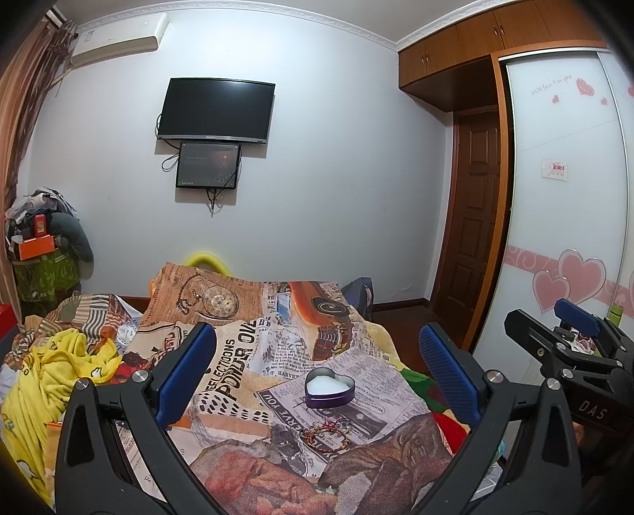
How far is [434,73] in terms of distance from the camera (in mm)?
1265

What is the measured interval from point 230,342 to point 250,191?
46.41 inches

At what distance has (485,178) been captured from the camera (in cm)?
162.4

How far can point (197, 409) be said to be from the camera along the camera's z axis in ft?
0.943

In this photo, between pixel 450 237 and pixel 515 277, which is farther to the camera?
pixel 450 237

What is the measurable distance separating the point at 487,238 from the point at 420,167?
33.71 inches

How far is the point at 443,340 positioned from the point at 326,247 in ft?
5.612

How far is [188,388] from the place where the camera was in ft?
0.251

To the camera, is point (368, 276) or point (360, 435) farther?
point (368, 276)

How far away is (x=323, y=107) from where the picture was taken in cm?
152.2

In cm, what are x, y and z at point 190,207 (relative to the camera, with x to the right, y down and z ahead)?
(-81.3, -30.4, 139.0)

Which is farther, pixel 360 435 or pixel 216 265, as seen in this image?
pixel 216 265

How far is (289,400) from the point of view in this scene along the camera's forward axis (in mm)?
403

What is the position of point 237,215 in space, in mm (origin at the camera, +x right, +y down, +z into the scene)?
(-520, -258, 1517)

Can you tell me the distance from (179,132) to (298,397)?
1510 mm

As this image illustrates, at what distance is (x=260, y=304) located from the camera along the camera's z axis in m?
0.907

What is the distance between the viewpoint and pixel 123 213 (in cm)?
120.9
